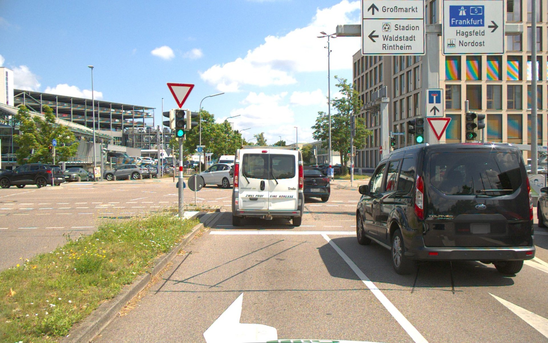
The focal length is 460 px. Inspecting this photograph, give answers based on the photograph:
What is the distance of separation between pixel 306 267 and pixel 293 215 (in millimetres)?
4216

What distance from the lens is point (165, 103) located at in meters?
14.0

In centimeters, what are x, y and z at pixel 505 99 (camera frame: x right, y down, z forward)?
(2857, -829, 5805)

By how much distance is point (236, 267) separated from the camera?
7.04m

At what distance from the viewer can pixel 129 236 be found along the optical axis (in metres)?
8.61

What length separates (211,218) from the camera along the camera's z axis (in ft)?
45.4

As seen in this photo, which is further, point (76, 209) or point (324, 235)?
point (76, 209)

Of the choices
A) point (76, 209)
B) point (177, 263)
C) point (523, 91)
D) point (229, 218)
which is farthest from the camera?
point (523, 91)

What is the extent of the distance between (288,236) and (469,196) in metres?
5.13

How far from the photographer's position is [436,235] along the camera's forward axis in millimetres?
5874

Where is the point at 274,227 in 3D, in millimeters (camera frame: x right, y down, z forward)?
(-112, 1410, 11516)

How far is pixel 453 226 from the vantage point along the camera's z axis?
5.87 metres

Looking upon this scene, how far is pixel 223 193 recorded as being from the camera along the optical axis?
25324 millimetres

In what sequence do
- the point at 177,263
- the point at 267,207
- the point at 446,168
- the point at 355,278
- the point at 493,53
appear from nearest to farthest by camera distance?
the point at 446,168, the point at 355,278, the point at 177,263, the point at 267,207, the point at 493,53

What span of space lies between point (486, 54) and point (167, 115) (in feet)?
34.4

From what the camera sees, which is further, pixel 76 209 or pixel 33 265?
pixel 76 209

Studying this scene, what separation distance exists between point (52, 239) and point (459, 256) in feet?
26.4

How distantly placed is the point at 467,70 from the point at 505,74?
4.90m

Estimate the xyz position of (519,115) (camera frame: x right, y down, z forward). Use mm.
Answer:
(30521, -6374, 58421)

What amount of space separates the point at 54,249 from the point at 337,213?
9.40 m

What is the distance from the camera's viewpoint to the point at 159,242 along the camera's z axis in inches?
317

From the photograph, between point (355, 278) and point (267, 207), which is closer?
point (355, 278)

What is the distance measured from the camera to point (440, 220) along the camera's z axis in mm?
5807
